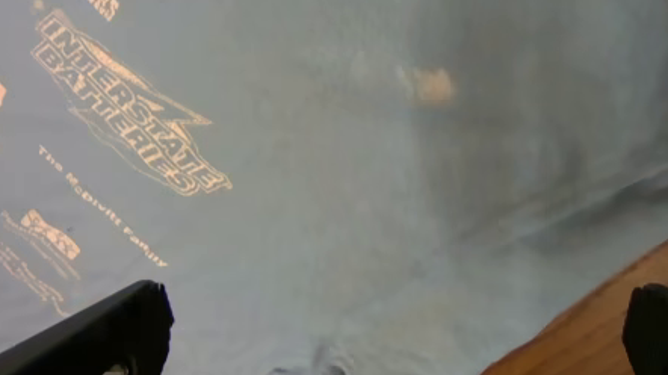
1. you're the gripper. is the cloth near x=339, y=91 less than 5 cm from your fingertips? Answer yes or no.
No.
